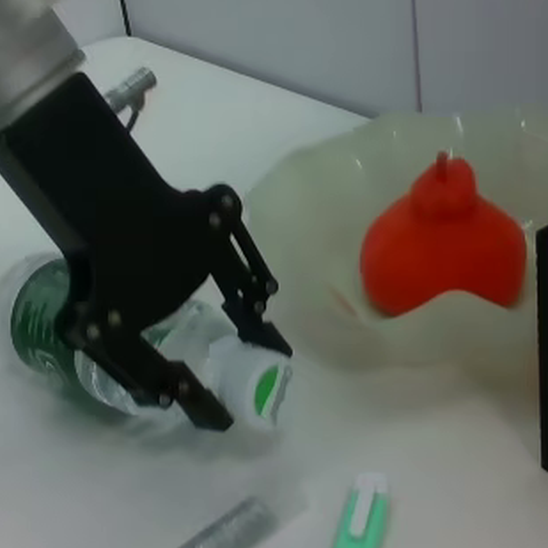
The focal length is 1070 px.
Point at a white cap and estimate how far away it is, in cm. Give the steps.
Pixel: (254, 375)
Opposite edges: (209, 371), (283, 395)
Size in pixels = √((283 − 209)² + (395 − 371)²) = 78 px
Actual size ≈ 3.3 cm
Distance from the camera = focal length × actual size / size in pixels = 1070 × 3.3 / 78 = 45.3 cm
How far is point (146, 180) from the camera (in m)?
0.397
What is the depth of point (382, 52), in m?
0.743
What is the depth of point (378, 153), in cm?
61.7
